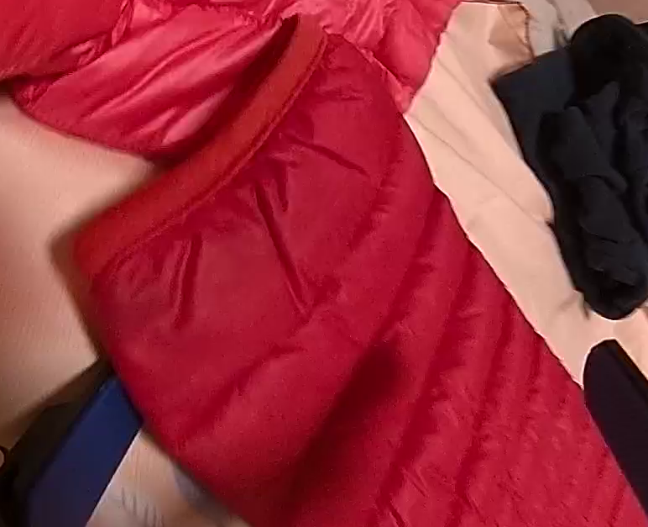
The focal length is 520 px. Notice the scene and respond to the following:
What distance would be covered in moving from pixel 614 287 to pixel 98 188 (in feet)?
1.60

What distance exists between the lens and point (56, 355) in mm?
103

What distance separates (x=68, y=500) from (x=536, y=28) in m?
0.65

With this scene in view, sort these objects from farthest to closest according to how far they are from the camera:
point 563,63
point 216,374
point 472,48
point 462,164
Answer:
1. point 563,63
2. point 472,48
3. point 462,164
4. point 216,374

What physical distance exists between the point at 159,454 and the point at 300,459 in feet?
0.12

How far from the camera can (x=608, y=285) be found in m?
0.47

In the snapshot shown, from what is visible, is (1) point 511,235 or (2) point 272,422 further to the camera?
(1) point 511,235

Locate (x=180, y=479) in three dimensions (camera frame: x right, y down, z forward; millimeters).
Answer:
(-37, 55, 119)

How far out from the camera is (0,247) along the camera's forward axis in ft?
0.32

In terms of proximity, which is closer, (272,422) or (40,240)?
(40,240)

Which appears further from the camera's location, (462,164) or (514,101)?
(514,101)

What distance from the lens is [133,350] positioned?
0.11m

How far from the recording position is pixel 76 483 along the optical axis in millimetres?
83

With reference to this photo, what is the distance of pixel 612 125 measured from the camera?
0.51 meters

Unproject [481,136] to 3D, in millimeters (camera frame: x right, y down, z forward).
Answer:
(121, -97, 379)

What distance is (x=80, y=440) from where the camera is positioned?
86mm

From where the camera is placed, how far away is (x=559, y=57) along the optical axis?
521mm

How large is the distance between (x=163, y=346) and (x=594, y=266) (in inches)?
18.26

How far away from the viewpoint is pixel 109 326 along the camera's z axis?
0.10 metres

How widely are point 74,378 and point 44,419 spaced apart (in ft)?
0.07

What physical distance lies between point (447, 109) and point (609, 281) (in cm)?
26.6

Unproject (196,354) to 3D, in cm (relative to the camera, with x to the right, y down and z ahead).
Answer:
(-2.9, 2.1, 11.7)

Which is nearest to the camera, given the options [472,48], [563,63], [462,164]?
[462,164]
